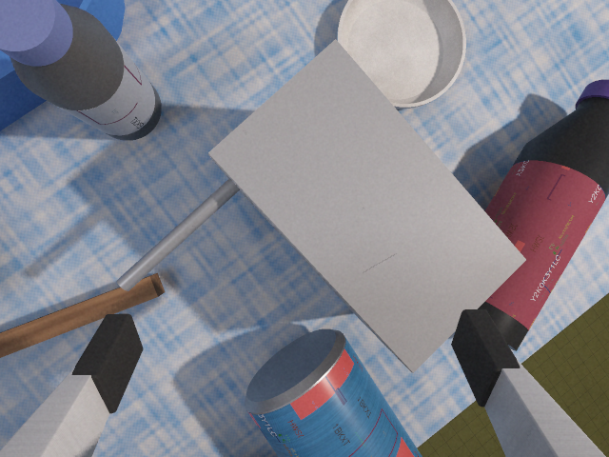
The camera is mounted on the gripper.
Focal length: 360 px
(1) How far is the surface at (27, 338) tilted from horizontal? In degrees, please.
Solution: 0 degrees
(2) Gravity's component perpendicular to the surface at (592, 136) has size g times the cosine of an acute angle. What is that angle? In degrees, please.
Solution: 34 degrees
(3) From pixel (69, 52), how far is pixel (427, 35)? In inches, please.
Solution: 9.2 inches
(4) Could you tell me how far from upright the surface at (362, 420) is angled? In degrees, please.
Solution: 58 degrees
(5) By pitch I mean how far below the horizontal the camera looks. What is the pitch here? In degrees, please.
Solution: 84 degrees
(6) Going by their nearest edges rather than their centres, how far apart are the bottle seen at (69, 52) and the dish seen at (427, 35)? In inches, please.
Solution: 5.0 inches
